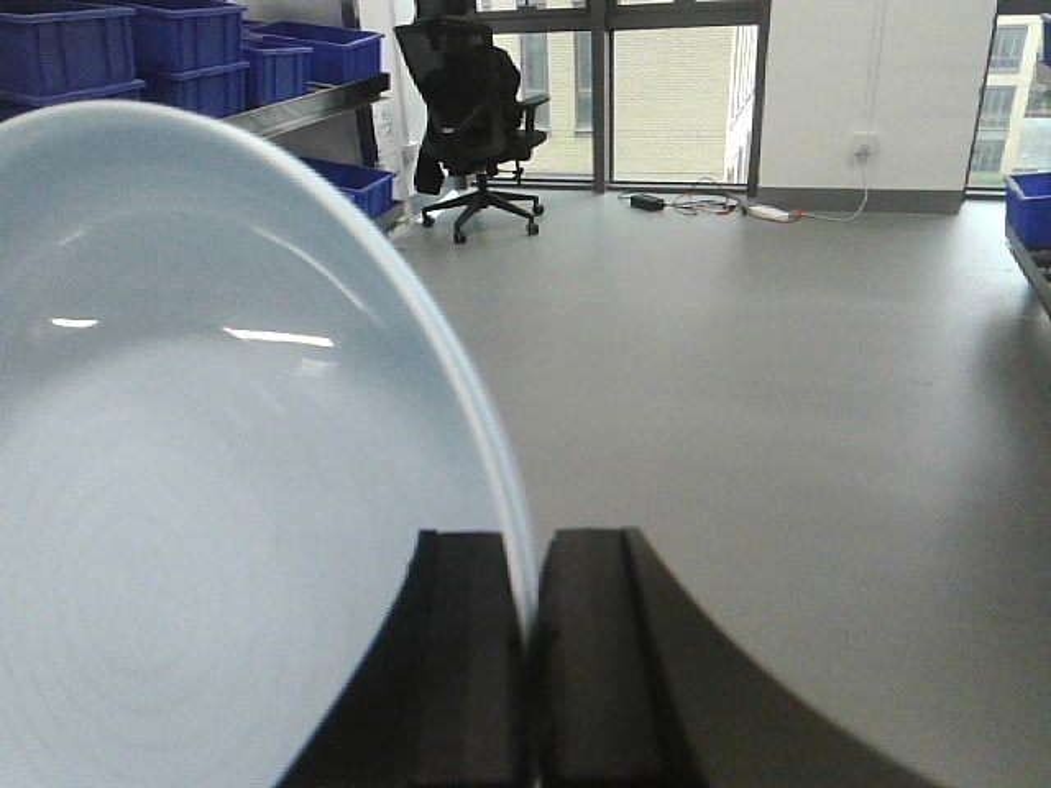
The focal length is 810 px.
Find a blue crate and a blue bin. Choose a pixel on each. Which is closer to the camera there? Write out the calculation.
Blue crate: pixel (59, 48), depth ≈ 178.3 cm
Blue bin: pixel (279, 66), depth ≈ 263.9 cm
Comparison: 178.3 < 263.9
Closer to the camera: blue crate
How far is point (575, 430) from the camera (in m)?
2.130
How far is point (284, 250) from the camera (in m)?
0.185
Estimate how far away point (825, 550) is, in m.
1.641
